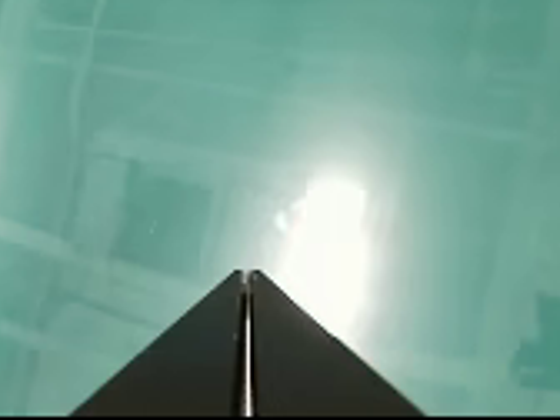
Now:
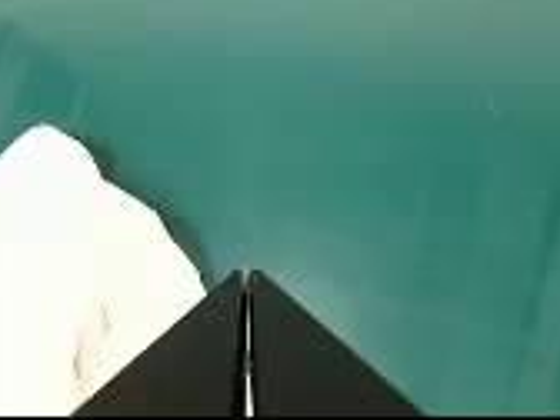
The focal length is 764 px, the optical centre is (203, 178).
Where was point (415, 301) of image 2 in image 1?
[446, 102]
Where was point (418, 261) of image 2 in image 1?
[449, 53]
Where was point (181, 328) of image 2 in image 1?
on the gripper
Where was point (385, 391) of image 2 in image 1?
on the gripper
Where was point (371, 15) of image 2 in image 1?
out of view
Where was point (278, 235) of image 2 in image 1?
[280, 39]
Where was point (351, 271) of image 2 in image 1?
[369, 74]
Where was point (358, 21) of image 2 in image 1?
out of view
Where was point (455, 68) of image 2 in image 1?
out of view
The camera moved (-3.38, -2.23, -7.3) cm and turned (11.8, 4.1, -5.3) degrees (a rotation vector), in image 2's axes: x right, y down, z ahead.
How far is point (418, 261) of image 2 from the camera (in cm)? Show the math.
Same point in image 1: (449, 53)
Lens distortion: small
Without the rotation = (449, 53) rotated by (-11.8, -4.1, 5.3) degrees = (391, 232)
Parallax in y = 232 - 261 = -29 px
Pixels from centre = 232 - 178 = 54 px
Depth = (focal length × move down - pixels from centre × move ahead) / parallax = (764 × (-2.23) - 54 × (-7.3)) / (-29) = (-1703.72 - (-394.2)) / (-29) = -1309.52 / (-29) = 45.2 cm
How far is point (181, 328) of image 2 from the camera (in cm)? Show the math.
Same point in image 1: it moves with the camera, so can't triangulate
Depth by eye ≈ 13.4 cm
